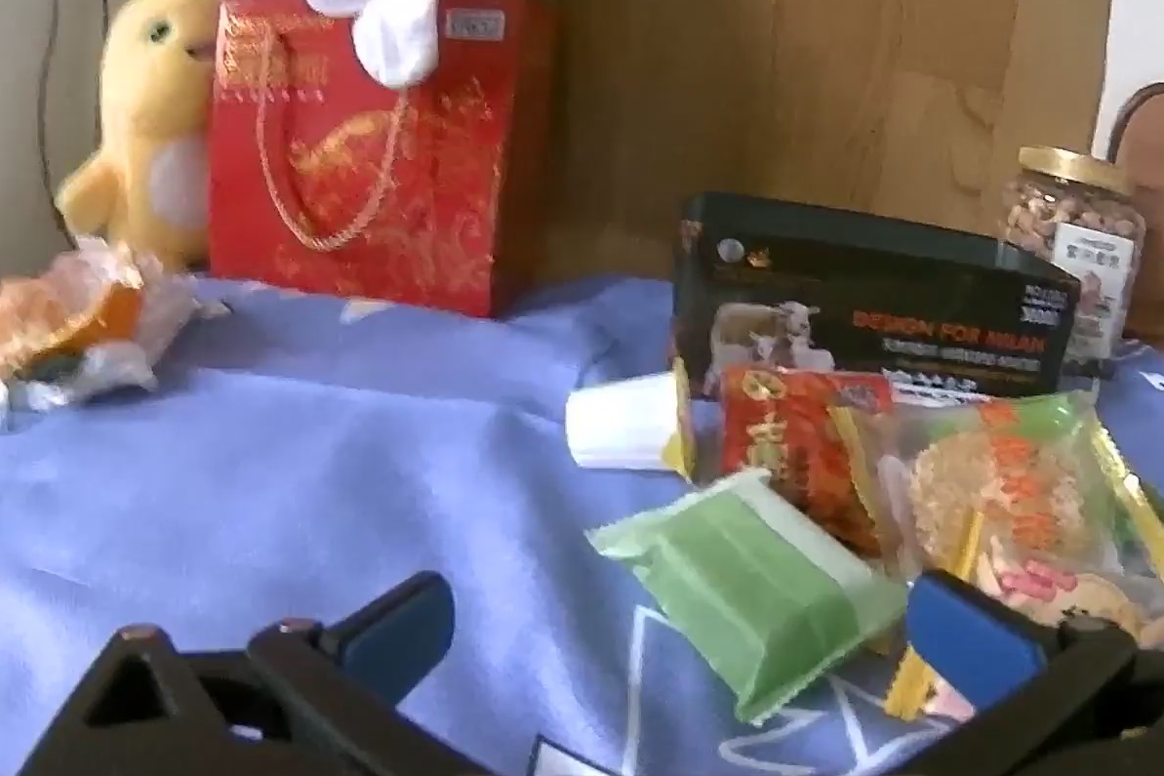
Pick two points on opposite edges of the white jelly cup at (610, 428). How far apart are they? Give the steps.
True span ≈ 4.8 cm
Edge pixels: (566, 433), (690, 421)
Apparent span = √((690 - 566)² + (433 - 421)²) = 125 px
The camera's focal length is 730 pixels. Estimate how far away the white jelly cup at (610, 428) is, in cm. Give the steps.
Distance = focal length × true span / apparent span = 730 × 4.8 / 125 = 28.0 cm
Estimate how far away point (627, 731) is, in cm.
16.5
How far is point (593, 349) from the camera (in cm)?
37.6
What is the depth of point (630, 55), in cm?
46.9
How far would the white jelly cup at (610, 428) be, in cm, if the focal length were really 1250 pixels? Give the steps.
Distance = focal length × true span / apparent span = 1250 × 4.8 / 125 = 48.0 cm
